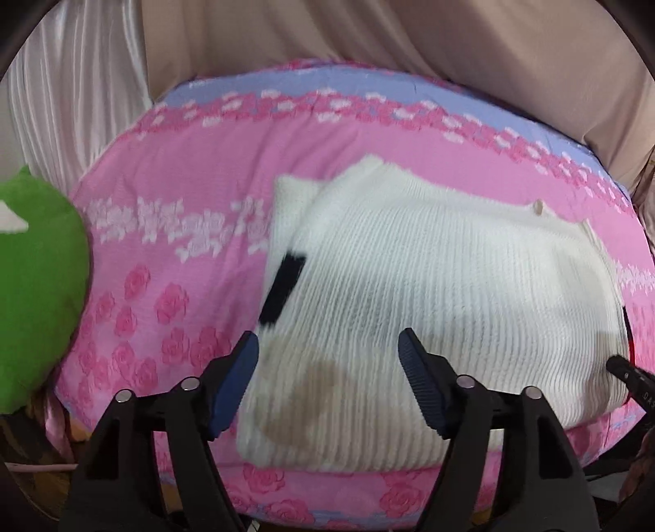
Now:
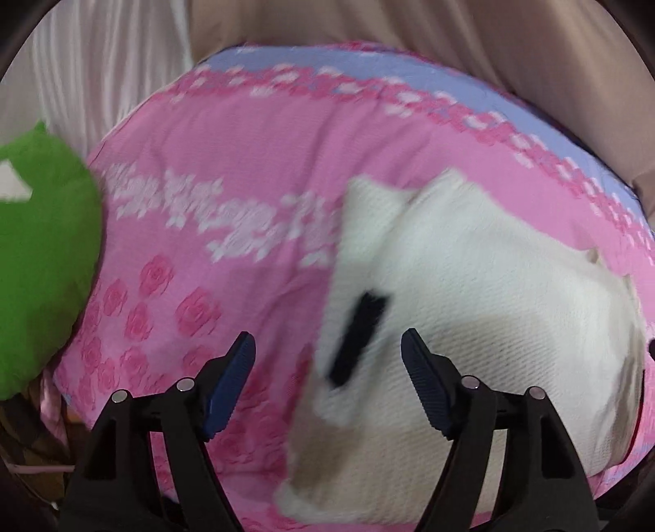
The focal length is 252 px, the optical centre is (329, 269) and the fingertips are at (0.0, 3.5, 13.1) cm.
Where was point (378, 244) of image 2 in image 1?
[296, 223]
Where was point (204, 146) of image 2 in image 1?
[167, 174]
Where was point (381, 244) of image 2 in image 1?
[299, 223]
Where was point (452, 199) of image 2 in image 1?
[366, 180]
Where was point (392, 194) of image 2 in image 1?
[309, 184]
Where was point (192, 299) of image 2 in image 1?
[166, 294]
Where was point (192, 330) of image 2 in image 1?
[168, 319]
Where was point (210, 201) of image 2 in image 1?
[175, 217]
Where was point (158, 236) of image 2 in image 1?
[136, 251]
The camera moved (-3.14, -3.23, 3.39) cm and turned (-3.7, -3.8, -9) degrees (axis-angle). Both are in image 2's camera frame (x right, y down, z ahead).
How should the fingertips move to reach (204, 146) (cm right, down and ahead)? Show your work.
Match in image 1: (167, 174)
Lens distortion: too large to triangulate
Depth by eye ≈ 20.6 cm
Right of the camera ≈ -12.3 cm
Down from the camera ≈ -12.2 cm
Offset = (right, down, depth) − fingertips = (-12.3, -12.2, 20.6) − (0.0, 3.5, 13.1) = (-12.3, -15.7, 7.5) cm
Would the fingertips close on that exact spot? no
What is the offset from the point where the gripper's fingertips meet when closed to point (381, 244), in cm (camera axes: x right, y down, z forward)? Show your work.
Match in image 1: (299, 223)
Lens distortion: small
Without the rotation = (299, 223) rotated by (3.7, 3.8, 9) degrees = (324, 203)
Parallax in x = 324 − 381 = -57 px
Pixels from centre = 324 − 329 = -5 px
Depth = (focal length × move right − pixels from centre × move ahead) ÷ parallax = (252 × (-3.14) − (-5) × 3.39) ÷ (-57) = (-791.28 − (-16.95)) ÷ (-57) = -774.33 ÷ (-57) = 13.6 cm
Right of the camera = (x − centre x) × depth ÷ focal length = (381 − 329) × 13.6 ÷ 252 = 2.8 cm
Down from the camera = (y − centre y) × depth ÷ focal length = (244 − 269) × 13.6 ÷ 252 = -1.3 cm
Offset = (right, down, depth) − fingertips = (2.8, -1.3, 13.6) − (0.0, 3.5, 13.1) = (2.8, -4.8, 0.5) cm
Would the fingertips close on that exact spot? no
